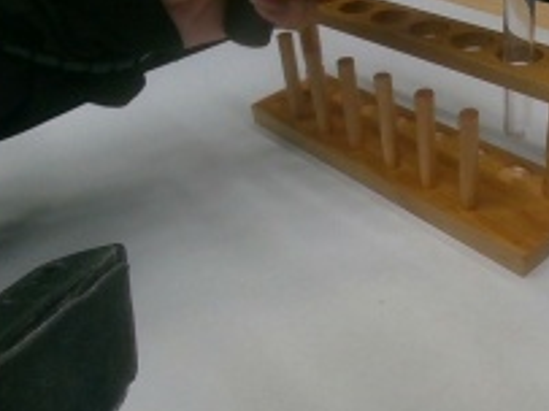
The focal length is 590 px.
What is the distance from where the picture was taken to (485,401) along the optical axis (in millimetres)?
226

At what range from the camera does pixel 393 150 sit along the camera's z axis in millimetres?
337

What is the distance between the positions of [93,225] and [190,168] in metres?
0.07

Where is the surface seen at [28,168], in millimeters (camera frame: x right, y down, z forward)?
(-174, -25, 452)

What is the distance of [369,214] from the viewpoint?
336mm

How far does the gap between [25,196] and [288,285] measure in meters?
0.21

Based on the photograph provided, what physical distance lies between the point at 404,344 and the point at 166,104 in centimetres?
31.7

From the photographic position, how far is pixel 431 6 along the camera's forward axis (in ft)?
1.92

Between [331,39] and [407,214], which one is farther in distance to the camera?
[331,39]

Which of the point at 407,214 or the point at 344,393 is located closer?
the point at 344,393

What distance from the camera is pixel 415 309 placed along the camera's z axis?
0.27 meters

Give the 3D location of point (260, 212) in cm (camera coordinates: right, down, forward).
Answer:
(-0.7, 0.4, 35.8)

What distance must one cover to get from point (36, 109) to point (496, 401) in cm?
26.4

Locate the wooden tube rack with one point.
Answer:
[436,141]

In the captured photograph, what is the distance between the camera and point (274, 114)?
0.42 meters

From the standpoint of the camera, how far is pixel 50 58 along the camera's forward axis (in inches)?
11.92

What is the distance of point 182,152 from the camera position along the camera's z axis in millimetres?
431

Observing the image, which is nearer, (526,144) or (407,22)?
(407,22)
